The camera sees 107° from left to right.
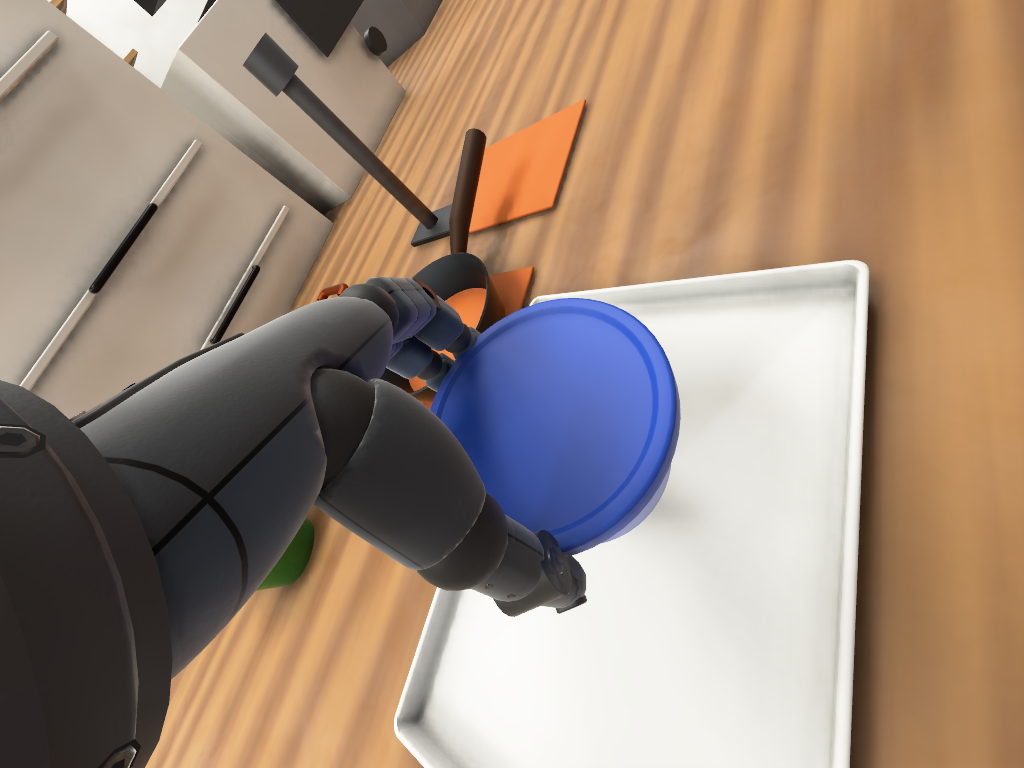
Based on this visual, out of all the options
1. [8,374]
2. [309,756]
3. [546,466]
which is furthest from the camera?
[8,374]

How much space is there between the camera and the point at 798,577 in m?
0.16

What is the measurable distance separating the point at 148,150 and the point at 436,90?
0.49 meters

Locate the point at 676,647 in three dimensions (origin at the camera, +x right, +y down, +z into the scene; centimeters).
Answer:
(7.6, 12.2, 17.8)

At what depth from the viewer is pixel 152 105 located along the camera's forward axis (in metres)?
0.57

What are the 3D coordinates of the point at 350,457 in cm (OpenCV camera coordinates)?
(-2.9, 1.3, 6.8)

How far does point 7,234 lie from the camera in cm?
47.1

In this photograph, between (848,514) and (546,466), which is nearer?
(546,466)

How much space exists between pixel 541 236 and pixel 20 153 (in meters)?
0.67

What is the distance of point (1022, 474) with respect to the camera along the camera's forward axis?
0.14 m

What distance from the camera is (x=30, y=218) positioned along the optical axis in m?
0.48

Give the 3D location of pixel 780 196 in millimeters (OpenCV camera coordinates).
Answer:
(171, -119, 244)

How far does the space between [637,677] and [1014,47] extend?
0.38 meters

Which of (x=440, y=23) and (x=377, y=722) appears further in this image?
(x=440, y=23)

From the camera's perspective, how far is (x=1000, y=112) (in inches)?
7.61

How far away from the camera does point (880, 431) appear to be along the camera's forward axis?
0.17 meters

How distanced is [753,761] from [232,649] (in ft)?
1.51

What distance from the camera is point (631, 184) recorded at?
32.7 centimetres

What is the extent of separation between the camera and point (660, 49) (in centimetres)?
38.2

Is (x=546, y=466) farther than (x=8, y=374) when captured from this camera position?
No

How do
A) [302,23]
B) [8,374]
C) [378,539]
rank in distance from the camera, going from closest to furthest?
[378,539] → [8,374] → [302,23]

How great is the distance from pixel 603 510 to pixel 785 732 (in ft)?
0.43

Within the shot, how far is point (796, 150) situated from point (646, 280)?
12.1 centimetres
